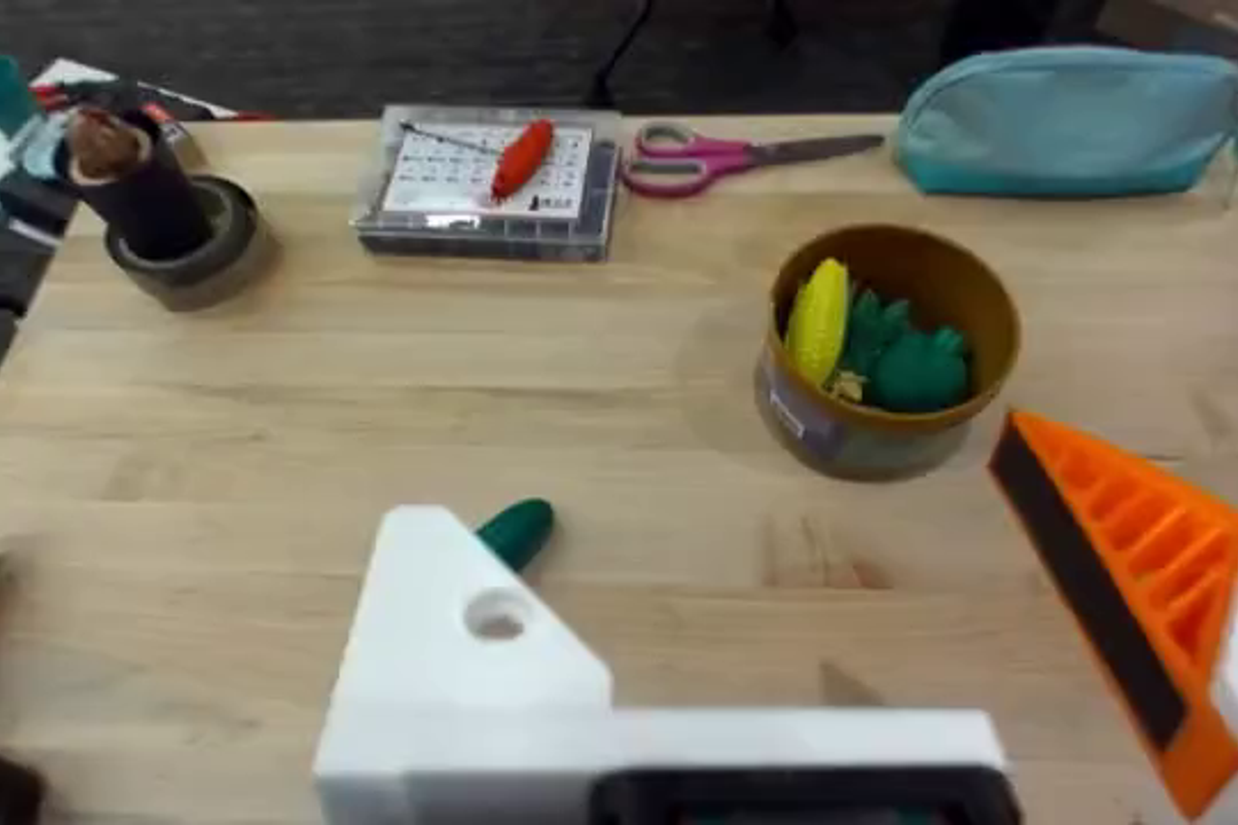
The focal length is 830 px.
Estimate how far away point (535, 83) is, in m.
2.237
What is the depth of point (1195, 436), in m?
0.540
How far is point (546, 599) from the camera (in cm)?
50.7
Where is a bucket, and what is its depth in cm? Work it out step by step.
Position in the image: (856, 438)
Endpoints: (867, 478), (911, 230)
Span in pixels = sqrt((911 - 867)^2 + (478 - 230)^2) = 252 px
Real span ≈ 15.6 cm
Depth = focal length * real span / span in pixels = 830 * 15.6 / 252 = 51.4 cm
